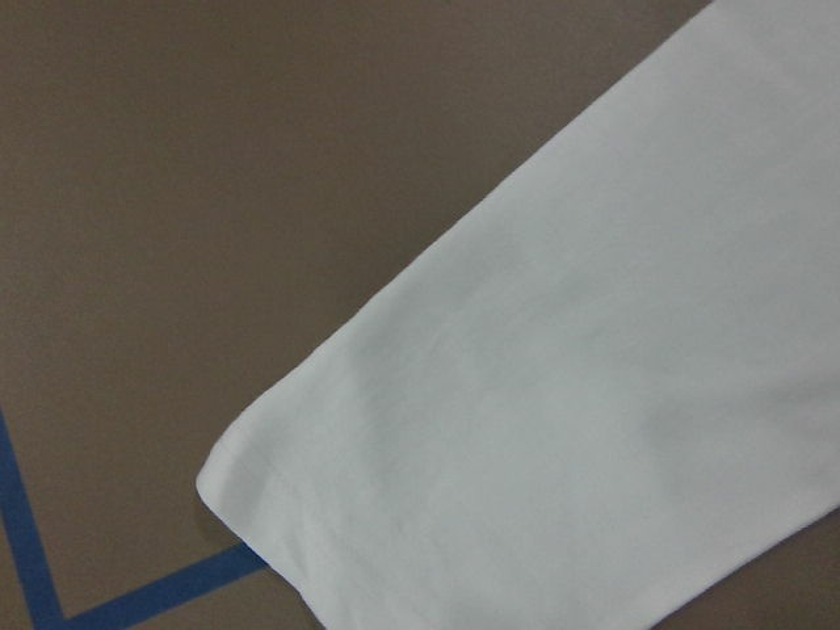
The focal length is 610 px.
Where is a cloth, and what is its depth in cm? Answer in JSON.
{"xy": [579, 414], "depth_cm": 20.2}
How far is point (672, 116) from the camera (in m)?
0.219
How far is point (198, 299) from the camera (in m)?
0.213
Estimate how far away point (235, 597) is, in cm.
19.5
